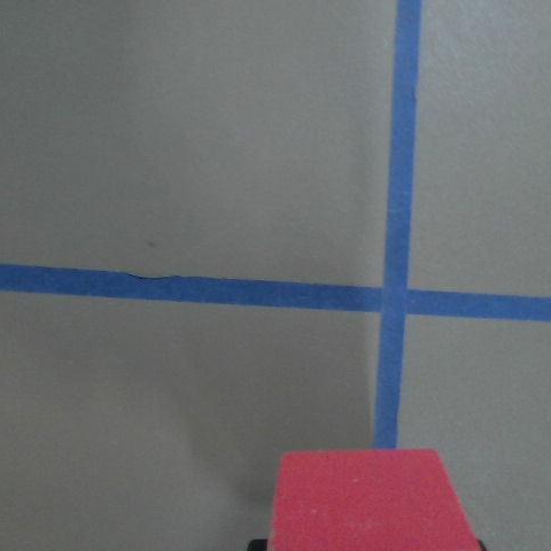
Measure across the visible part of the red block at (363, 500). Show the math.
Actual size ≈ 4.9 cm
Edge pixels: (274, 500), (458, 500)
Apparent size = 458 - 274 = 184 px
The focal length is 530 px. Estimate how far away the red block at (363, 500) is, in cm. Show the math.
Distance from the camera = focal length × actual size / apparent size = 530 × 4.9 / 184 = 14.1 cm
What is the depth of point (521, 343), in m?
0.220
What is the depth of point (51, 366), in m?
0.205
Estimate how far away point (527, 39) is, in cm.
21.9
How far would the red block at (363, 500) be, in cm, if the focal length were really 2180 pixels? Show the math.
Distance from the camera = focal length × actual size / apparent size = 2180 × 4.9 / 184 = 58.1 cm
